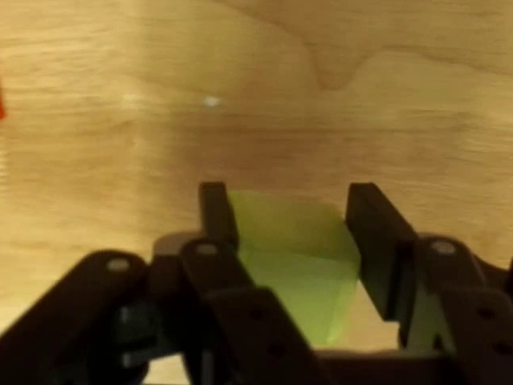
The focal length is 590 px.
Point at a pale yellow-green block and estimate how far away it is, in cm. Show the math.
Pixel: (297, 248)
Edge pixels: (247, 192), (349, 306)
Size in pixels = √((349 - 247)² + (306 - 192)²) = 153 px
Physical size ≈ 4.1 cm
Distance from the camera = focal length × physical size / size in pixels = 590 × 4.1 / 153 = 15.8 cm
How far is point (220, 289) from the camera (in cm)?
10.9
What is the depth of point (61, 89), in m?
0.235
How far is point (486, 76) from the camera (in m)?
0.233
